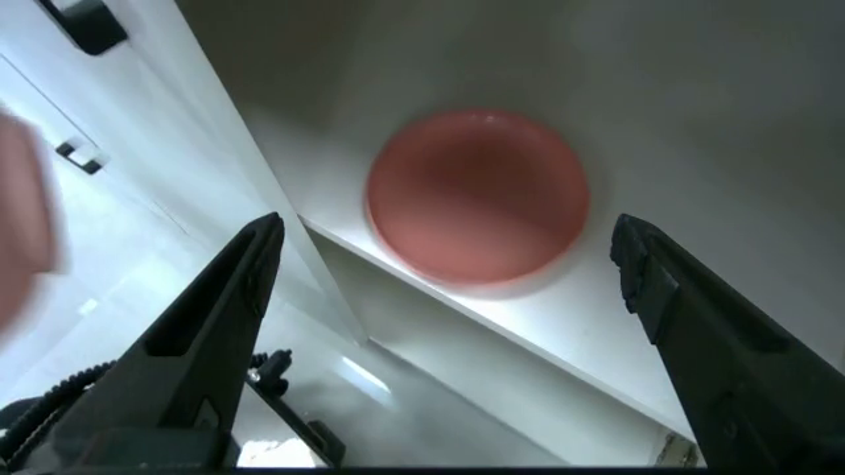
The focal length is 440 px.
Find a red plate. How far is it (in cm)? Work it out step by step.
Location: (478, 194)
Edge pixels: (364, 208), (588, 186)
Size in pixels = √((588 - 364)² + (208 - 186)²) = 225 px
True size ≈ 16.8 cm
Distance from the camera = focal length · true size / size in pixels = 440 · 16.8 / 225 = 32.9 cm
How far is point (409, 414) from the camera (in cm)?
64.4
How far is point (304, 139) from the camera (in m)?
0.402
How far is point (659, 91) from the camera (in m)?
0.369
